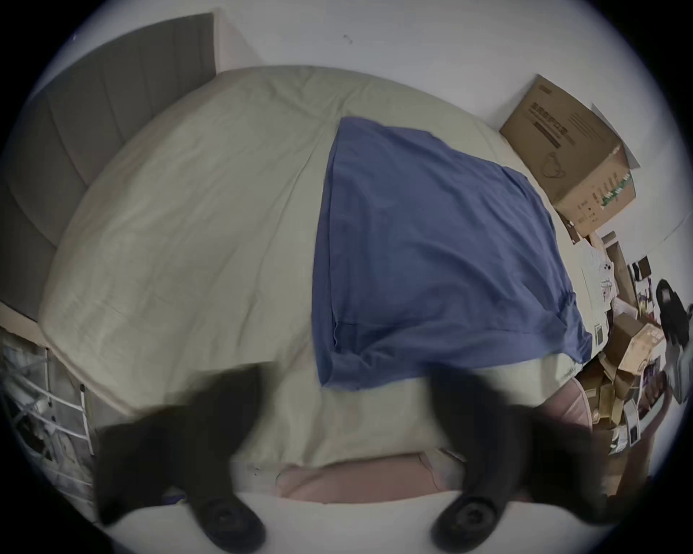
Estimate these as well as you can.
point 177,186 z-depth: 21.4cm.
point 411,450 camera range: 16.2cm.
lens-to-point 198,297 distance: 17.3cm.
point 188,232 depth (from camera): 19.5cm.
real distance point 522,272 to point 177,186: 56.9cm.
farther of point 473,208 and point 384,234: Point 473,208.
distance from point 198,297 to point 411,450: 27.5cm.
